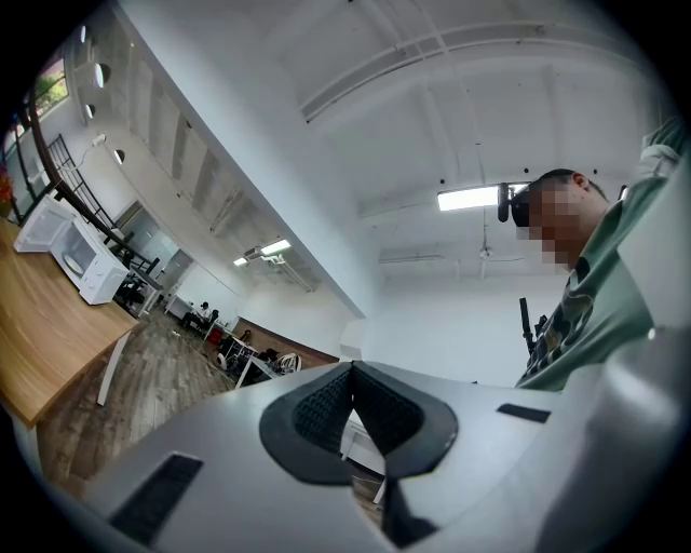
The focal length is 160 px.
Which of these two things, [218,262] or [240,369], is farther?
[218,262]

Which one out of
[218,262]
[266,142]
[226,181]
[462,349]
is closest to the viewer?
[266,142]

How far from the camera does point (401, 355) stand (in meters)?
2.112

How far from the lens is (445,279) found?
247.2cm

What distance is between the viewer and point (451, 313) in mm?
2096

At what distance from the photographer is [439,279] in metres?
2.526

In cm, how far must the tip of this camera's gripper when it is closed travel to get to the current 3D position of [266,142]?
198.5

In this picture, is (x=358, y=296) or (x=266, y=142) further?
(x=358, y=296)

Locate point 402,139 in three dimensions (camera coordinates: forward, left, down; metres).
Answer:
(1.519, -0.634, -1.659)

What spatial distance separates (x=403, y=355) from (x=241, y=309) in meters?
6.175

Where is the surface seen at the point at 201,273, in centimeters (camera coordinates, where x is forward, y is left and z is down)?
(464.0, 521.2, -23.7)

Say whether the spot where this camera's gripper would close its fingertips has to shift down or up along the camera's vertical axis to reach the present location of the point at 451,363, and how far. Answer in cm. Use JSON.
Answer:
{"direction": "down", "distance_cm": 99.4}

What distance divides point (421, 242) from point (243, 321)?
20.349 feet

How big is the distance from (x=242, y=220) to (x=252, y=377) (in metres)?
4.117

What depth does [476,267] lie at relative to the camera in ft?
6.939

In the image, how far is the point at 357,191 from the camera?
7.475 ft

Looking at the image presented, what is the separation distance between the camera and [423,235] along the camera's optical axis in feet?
7.739

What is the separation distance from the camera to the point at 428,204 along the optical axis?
6.056 feet

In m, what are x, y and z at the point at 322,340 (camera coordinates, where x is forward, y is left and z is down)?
(3.106, 0.516, 1.199)

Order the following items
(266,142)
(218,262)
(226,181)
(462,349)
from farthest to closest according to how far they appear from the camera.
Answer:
(218,262) → (226,181) → (462,349) → (266,142)

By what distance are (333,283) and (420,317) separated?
1.400 metres

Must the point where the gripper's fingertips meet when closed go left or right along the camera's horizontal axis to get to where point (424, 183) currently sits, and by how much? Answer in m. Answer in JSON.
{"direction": "right", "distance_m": 0.983}

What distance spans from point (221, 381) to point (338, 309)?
9.224 feet

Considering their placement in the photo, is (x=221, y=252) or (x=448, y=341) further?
(x=221, y=252)

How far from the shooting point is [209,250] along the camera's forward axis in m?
4.878

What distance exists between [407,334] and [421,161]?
2329 mm

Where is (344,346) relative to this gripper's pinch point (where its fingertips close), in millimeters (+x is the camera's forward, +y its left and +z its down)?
(2383, 61, 995)
